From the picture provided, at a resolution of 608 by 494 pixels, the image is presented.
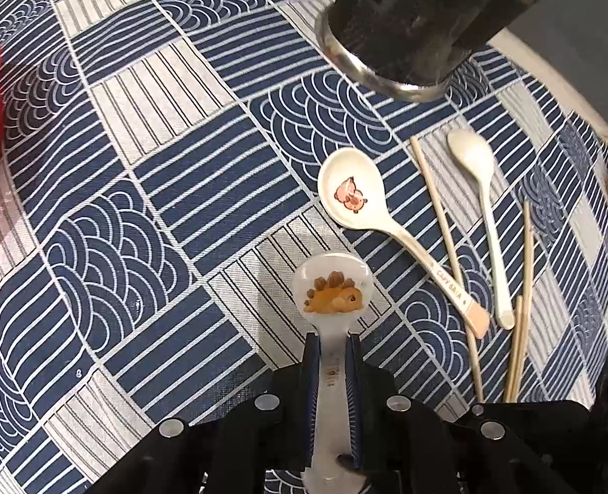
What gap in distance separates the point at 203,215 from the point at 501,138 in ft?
0.823

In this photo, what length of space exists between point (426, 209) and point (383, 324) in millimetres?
79

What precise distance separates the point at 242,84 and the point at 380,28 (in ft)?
0.304

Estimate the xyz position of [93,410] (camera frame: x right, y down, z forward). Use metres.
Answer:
(-0.115, 0.084, 0.119)

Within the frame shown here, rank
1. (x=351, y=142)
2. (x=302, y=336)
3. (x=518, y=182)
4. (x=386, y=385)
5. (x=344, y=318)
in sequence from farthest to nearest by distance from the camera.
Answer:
1. (x=518, y=182)
2. (x=351, y=142)
3. (x=302, y=336)
4. (x=344, y=318)
5. (x=386, y=385)

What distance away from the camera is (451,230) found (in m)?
0.188

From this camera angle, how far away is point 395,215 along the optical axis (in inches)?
7.07

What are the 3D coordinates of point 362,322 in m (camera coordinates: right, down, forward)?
(0.032, 0.041, 0.163)

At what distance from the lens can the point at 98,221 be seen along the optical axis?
13.8cm

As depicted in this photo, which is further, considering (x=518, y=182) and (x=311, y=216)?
(x=518, y=182)

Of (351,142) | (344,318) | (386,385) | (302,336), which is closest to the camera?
(386,385)

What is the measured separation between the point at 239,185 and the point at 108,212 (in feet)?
0.243

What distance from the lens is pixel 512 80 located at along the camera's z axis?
0.253 m

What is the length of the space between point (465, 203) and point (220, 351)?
0.185 metres

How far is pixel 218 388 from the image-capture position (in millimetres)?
139

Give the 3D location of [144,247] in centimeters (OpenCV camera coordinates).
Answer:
(-8.2, -0.1, 14.3)

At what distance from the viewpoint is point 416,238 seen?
18.0 centimetres

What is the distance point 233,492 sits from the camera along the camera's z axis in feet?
0.150

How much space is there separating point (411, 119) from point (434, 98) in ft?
0.123

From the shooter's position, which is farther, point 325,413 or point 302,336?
point 302,336

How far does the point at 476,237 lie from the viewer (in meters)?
0.193

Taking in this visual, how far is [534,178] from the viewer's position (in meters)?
0.227
